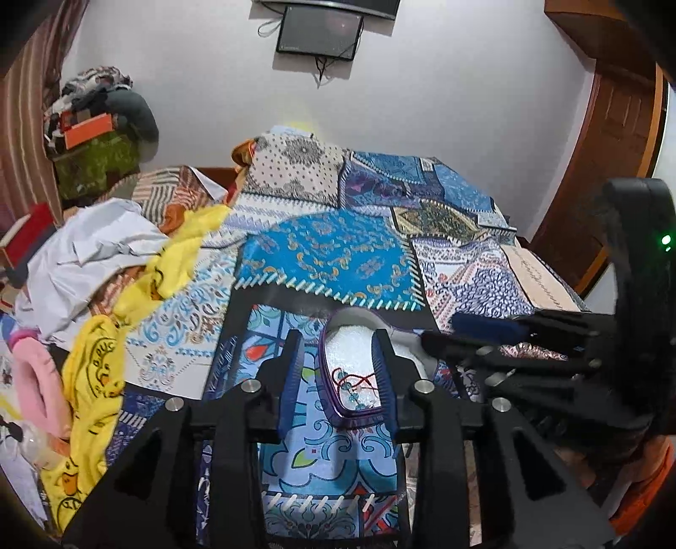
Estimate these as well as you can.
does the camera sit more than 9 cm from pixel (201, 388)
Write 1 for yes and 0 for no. 1
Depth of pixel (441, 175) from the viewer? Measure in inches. 31.0 in
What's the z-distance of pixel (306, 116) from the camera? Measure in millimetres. 1247 mm
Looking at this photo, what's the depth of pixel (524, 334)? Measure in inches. 5.1 in
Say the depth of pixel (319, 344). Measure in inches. 7.5 in
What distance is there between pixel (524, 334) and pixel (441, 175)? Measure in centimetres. 79.0 cm
